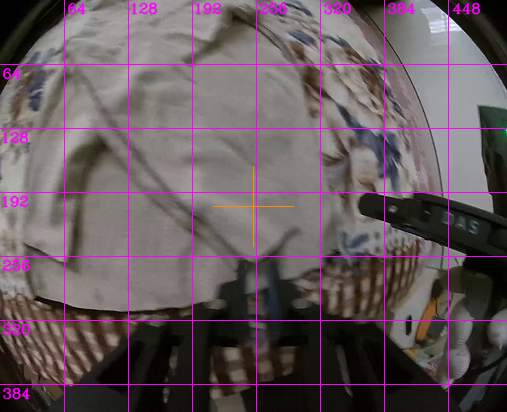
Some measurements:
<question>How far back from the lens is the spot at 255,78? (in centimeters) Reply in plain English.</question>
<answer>I'd estimate 14.5 cm.</answer>
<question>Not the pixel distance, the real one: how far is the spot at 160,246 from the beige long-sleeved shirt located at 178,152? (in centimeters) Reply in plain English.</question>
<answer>Roughly 7.1 cm in a straight line.</answer>
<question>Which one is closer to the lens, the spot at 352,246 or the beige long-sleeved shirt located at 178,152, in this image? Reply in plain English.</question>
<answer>The beige long-sleeved shirt located at 178,152 is nearer the lens.</answer>
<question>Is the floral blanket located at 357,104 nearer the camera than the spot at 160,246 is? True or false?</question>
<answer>False.</answer>
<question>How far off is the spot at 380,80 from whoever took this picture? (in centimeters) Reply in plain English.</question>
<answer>Around 21.2 cm.</answer>
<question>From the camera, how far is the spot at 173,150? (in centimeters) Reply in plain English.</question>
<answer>It's roughly 12.9 cm from the lens.</answer>
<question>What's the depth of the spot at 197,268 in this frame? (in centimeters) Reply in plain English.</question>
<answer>Looks like 13.4 cm.</answer>
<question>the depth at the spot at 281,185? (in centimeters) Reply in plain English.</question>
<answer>Estimated at 15.7 cm.</answer>
